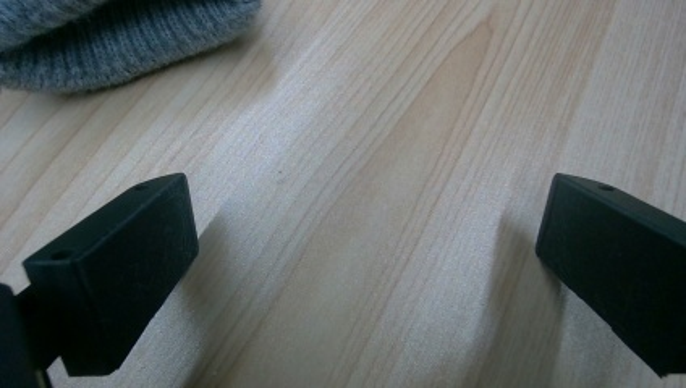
**Question:** What distance separates point 60,25 from the camera?
**Answer:** 3.9 inches

**Question:** How far is point 432,54 away from point 437,201?
**Answer:** 2.2 inches

**Question:** What's the depth of point 432,54 in this frame?
**Answer:** 4.8 inches

**Question:** How long would a straight line from point 60,25 to point 230,151 be?
**Answer:** 2.3 inches

**Question:** How far away from the viewer does point 444,358 sit?
**Answer:** 3.4 inches

**Question:** Could you tell me how far apart point 444,358 and point 387,162 really are?
**Answer:** 2.2 inches

**Question:** What's the range from the camera to point 387,162?
**Answer:** 4.2 inches

**Question:** Distance of point 437,201 from the lens?
**Answer:** 4.0 inches

